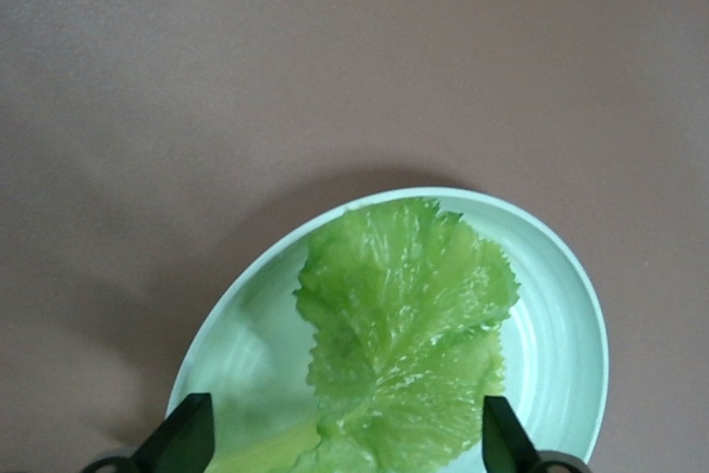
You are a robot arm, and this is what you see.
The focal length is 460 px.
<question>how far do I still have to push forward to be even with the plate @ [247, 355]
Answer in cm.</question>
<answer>1.4 cm</answer>
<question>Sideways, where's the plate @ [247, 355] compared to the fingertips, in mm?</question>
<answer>Left: 39 mm</answer>
